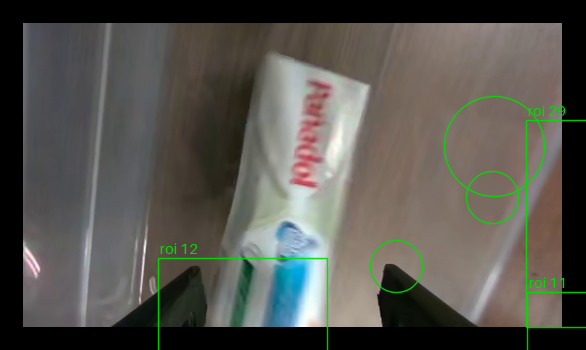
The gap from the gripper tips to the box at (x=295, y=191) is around 51 mm.
